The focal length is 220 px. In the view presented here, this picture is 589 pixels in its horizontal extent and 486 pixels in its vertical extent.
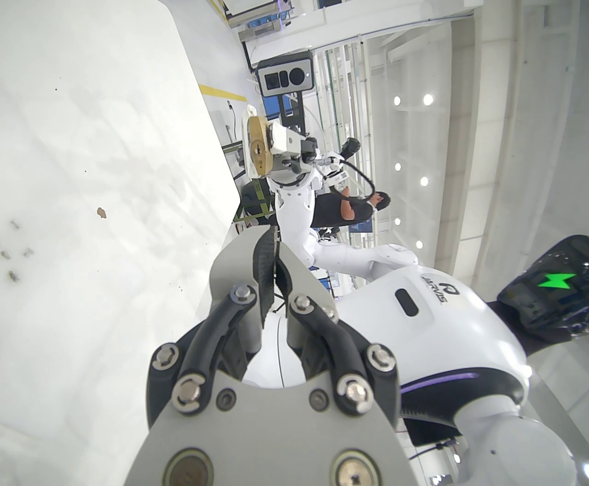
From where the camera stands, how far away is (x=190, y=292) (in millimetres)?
425

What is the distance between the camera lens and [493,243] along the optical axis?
3355 millimetres

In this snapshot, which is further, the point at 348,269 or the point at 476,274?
the point at 476,274

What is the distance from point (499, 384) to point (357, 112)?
5.953 meters

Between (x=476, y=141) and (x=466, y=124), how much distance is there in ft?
1.650

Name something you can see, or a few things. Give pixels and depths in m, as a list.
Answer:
- keyhole (258, 148): 0.178 m

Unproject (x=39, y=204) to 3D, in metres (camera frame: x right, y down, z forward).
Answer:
(-0.234, -0.040, 0.199)

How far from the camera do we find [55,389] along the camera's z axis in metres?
0.177

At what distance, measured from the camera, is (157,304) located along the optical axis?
33.2 cm

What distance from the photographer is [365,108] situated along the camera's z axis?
16.266 feet

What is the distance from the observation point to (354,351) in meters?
0.072

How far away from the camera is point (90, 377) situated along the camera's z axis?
21.2 centimetres

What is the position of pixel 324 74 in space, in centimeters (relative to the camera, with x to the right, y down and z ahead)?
(107.4, -400.3, 498.6)

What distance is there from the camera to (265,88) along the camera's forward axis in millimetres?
259

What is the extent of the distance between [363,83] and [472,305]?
19.605 ft

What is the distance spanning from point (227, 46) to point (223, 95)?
1.687 metres

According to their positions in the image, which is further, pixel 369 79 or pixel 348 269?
pixel 369 79

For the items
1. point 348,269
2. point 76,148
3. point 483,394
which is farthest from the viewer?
point 348,269
